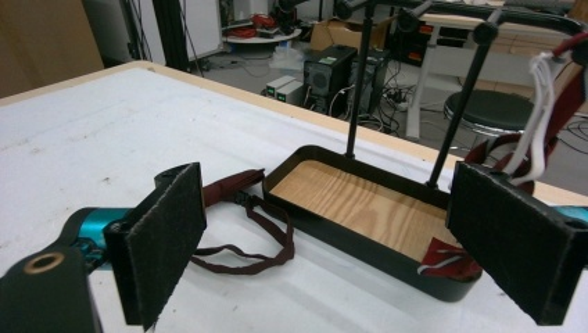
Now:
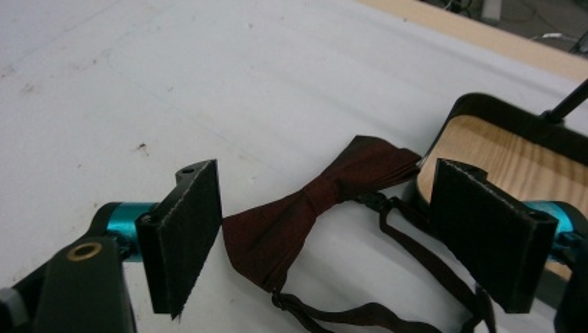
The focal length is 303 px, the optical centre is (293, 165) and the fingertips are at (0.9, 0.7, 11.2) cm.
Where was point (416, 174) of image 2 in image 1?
[263, 179]
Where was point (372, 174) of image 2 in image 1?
[238, 179]
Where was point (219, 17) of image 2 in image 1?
[174, 115]
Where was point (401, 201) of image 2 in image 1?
[260, 199]
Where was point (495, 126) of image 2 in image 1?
[327, 165]
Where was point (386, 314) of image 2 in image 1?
[236, 250]
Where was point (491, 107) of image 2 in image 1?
[320, 153]
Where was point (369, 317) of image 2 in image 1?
[223, 247]
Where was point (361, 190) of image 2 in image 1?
[232, 189]
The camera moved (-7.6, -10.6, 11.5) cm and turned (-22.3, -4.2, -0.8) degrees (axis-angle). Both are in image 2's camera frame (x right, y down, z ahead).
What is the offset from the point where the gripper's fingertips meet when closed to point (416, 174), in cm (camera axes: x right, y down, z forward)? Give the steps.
Same point in image 1: (263, 179)
Lens distortion: small
With the camera's turn undone = (263, 179) rotated by (22.3, 4.2, 0.8) degrees = (285, 57)
Parallax in x = 285 - 416 = -131 px
Pixels from centre = 285 - 293 = -8 px
Depth = (focal length * move right - pixels from centre * move ahead) / parallax = (303 * (-7.6) - (-8) * 11.5) / (-131) = (-2302.8 - (-92)) / (-131) = -2210.8 / (-131) = 16.9 cm
Right of the camera = (x - centre x) * depth / focal length = (416 - 293) * 16.9 / 303 = 6.9 cm
Down from the camera = (y - centre y) * depth / focal length = (174 - 165) * 16.9 / 303 = 0.5 cm
From the fingertips = (right, down, depth) - fingertips = (6.9, 0.5, 16.9) - (0.9, 0.7, 11.2) = (6.0, -0.2, 5.7) cm
Is that point where the fingertips would close? no
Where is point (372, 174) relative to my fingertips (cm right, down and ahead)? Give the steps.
Same point in image 1: (238, 179)
Lens distortion: small
With the camera's turn undone = (238, 179) rotated by (22.3, 4.2, 0.8) degrees = (259, 57)
Parallax in y = 57 - 174 = -117 px
Pixels from centre = 57 - 165 = -108 px
Depth = (focal length * move down - pixels from centre * move ahead) / parallax = (303 * (-10.6) - (-108) * 11.5) / (-117) = (-3211.8 - (-1242)) / (-117) = -1969.8 / (-117) = 16.8 cm
Right of the camera = (x - centre x) * depth / focal length = (372 - 293) * 16.8 / 303 = 4.4 cm
Down from the camera = (y - centre y) * depth / focal length = (174 - 165) * 16.8 / 303 = 0.5 cm
From the fingertips = (right, down, depth) - fingertips = (4.4, 0.5, 16.8) - (0.9, 0.7, 11.2) = (3.5, -0.2, 5.6) cm
Is that point where the fingertips would close? no
